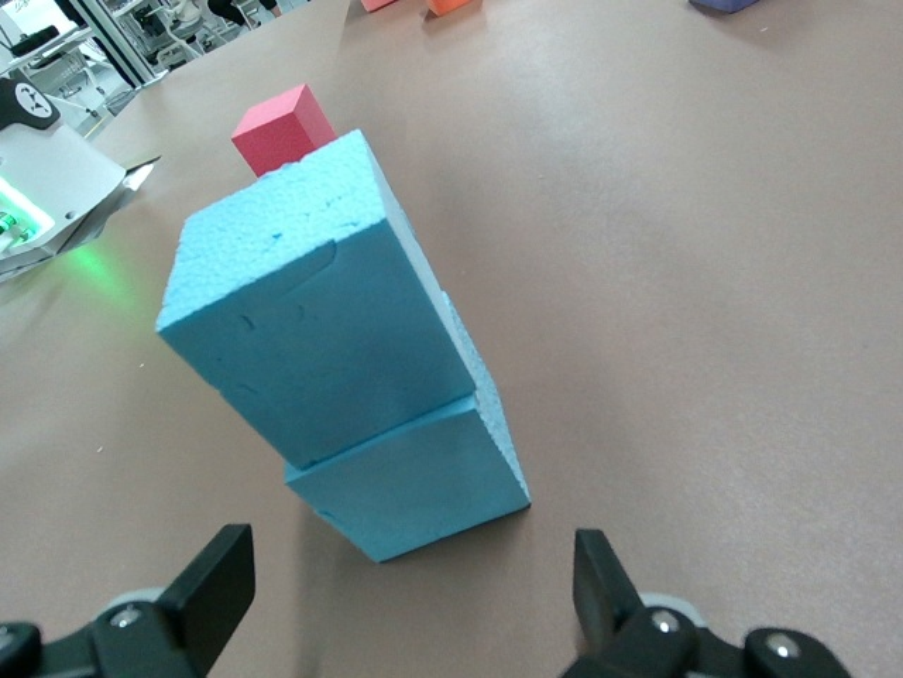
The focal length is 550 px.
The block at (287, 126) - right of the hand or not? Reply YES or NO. NO
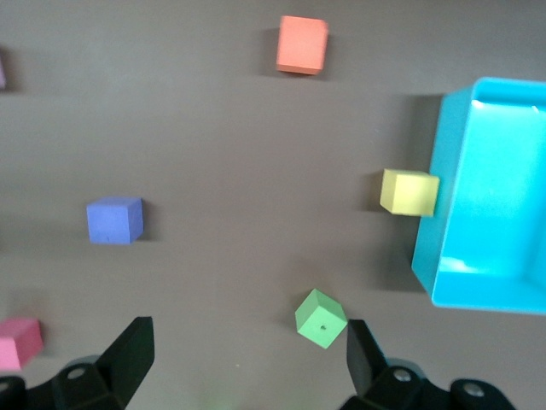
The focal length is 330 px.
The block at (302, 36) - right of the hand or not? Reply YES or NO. YES
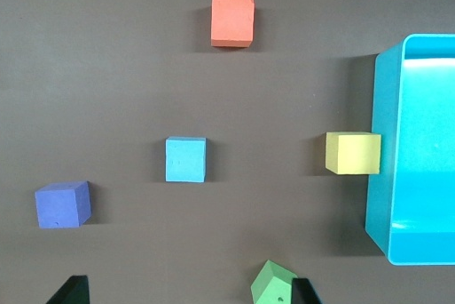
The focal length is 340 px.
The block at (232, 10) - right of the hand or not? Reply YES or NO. YES
